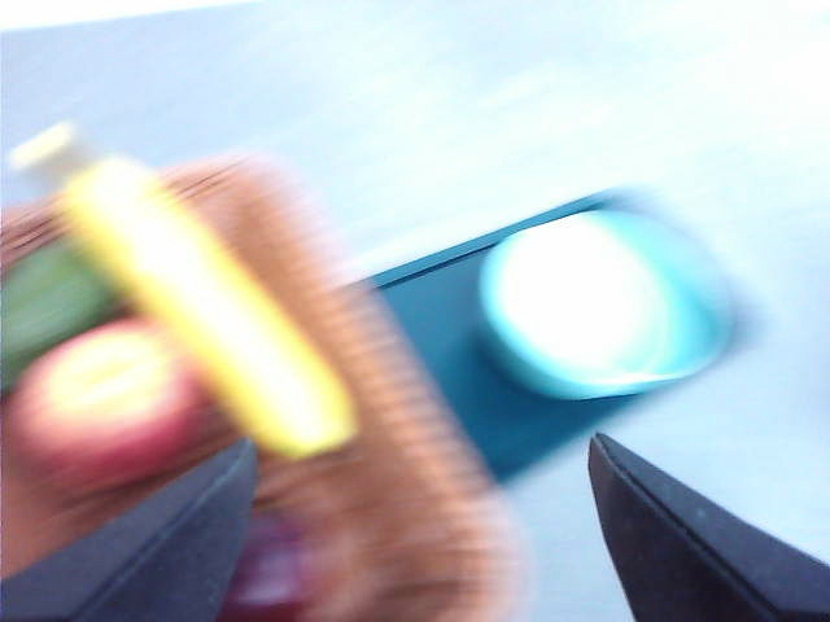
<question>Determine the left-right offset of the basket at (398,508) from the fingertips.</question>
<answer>left 1.4 cm</answer>
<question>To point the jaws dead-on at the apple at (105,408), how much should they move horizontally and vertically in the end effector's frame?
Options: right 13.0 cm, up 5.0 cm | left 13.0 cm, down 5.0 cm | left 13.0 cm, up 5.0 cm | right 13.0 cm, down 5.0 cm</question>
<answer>left 13.0 cm, down 5.0 cm</answer>
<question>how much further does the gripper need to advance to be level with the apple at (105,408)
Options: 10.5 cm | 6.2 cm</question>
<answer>10.5 cm</answer>
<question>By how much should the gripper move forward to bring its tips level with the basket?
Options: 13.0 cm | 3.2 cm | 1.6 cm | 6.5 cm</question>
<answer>13.0 cm</answer>
